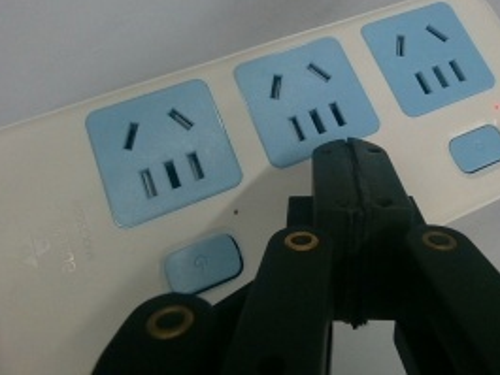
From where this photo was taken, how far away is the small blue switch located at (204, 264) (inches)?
4.0 in
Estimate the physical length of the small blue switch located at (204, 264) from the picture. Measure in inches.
0.7 in
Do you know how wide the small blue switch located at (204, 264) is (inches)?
0.4 in
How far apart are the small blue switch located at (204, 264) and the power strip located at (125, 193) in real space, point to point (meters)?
0.028 m
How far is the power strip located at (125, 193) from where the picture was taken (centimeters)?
10.5 cm
